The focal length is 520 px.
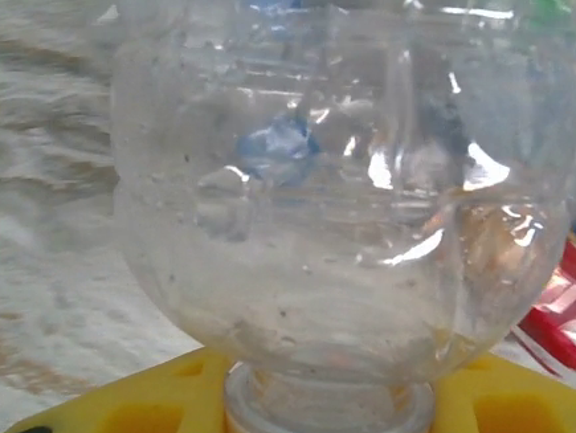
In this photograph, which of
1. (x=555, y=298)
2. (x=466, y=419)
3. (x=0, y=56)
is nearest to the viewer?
(x=466, y=419)

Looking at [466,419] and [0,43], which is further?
[0,43]

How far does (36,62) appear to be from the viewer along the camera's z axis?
0.216 metres

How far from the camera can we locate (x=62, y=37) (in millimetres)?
222

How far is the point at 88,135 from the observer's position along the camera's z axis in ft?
0.717

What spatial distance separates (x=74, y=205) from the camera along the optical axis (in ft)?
0.692

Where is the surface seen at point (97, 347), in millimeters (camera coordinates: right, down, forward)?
(-72, 49, 204)

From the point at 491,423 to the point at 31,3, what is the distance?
0.235m

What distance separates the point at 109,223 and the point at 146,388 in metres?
0.150

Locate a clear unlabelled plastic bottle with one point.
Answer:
(348,125)

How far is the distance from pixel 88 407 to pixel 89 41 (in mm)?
195

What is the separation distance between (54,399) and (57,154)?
9.3 centimetres

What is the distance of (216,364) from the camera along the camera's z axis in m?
0.082

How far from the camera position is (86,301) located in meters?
0.206

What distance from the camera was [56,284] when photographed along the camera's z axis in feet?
0.664

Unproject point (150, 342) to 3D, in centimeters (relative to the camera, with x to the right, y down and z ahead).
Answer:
(-5.4, 4.9, 21.3)

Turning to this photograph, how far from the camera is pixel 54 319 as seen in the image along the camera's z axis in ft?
0.656

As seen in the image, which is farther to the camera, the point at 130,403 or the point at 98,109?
the point at 98,109
